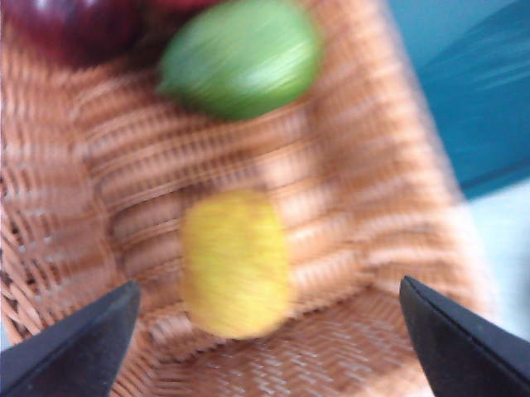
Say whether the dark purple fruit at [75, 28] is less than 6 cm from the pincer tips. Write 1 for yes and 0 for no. 0
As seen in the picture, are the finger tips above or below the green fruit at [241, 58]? The finger tips appear below the green fruit at [241, 58] in the picture.
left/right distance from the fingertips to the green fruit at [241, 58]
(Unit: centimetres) 1.5 cm to the left.
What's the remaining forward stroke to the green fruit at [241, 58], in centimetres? Still 8.6 cm.
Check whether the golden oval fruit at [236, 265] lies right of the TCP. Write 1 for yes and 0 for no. 0
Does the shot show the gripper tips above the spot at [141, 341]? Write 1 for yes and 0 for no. 1.
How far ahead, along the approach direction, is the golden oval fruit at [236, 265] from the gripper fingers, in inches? 1.7 in from the fingertips.
